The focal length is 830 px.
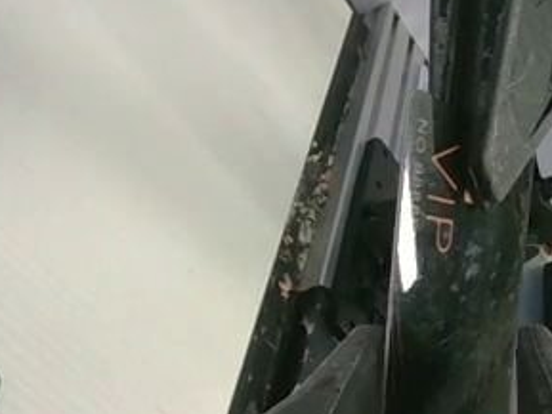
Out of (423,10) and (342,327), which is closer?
(342,327)

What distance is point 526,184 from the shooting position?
158mm

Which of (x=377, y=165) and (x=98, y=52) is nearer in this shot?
(x=98, y=52)

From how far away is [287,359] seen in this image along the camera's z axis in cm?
48.3

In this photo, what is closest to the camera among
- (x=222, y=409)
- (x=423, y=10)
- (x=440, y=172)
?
(x=440, y=172)

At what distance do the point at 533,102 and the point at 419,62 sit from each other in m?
0.682

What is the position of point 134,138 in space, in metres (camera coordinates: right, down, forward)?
(-0.067, -0.034, 0.434)

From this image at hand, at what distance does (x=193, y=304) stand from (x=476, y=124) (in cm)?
30.2

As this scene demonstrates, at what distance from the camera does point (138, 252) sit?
1.345ft

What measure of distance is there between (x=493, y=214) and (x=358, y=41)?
0.586 metres

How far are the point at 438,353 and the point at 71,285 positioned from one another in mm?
257

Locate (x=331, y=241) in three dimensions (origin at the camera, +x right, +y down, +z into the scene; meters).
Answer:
(0.037, 0.022, 0.539)

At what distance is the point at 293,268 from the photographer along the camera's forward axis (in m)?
0.513

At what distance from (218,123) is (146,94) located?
0.058 metres

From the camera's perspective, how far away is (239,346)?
1.459 feet

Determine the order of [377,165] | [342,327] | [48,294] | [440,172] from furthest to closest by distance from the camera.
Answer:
[377,165] → [342,327] → [48,294] → [440,172]

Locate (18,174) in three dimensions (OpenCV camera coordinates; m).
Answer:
(-0.102, -0.013, 0.368)

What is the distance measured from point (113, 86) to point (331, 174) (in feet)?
0.642

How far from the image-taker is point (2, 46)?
38.7 centimetres

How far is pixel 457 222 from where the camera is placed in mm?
142

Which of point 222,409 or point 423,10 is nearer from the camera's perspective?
point 222,409

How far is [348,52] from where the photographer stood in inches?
27.03

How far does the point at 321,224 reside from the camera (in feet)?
1.805
